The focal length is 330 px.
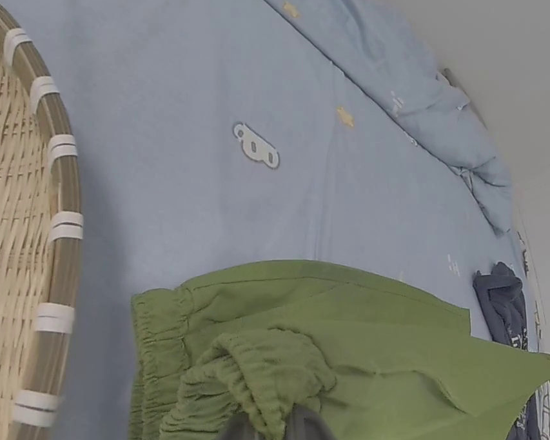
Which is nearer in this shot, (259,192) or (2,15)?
(2,15)

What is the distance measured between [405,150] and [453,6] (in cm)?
117.2

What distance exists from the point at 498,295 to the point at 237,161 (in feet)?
1.972

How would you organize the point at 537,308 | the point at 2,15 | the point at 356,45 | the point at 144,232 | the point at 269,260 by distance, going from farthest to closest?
the point at 537,308 → the point at 356,45 → the point at 269,260 → the point at 144,232 → the point at 2,15

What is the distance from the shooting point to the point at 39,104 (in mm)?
106

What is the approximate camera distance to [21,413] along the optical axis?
67 mm

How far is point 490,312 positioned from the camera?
1.843 feet

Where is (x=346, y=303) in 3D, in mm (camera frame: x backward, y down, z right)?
(-280, 72, 62)

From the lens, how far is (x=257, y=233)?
0.843 ft

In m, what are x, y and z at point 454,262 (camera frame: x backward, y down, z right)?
(-0.535, 0.070, 0.313)

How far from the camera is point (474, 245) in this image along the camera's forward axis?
0.659 m

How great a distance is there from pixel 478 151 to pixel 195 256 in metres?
0.783

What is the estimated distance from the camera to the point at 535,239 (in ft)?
3.405

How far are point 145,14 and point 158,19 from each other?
0.50 inches

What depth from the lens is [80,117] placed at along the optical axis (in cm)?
19.2

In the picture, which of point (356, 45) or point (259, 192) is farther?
point (356, 45)

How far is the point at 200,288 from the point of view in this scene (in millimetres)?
187

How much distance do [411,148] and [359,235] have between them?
311mm

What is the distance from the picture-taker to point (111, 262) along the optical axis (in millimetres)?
175

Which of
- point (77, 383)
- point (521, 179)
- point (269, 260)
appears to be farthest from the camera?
point (521, 179)

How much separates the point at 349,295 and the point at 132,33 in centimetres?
29.1

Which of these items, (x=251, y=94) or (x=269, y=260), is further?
(x=251, y=94)

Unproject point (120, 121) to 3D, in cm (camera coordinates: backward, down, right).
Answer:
(-21.1, -6.8, -10.5)
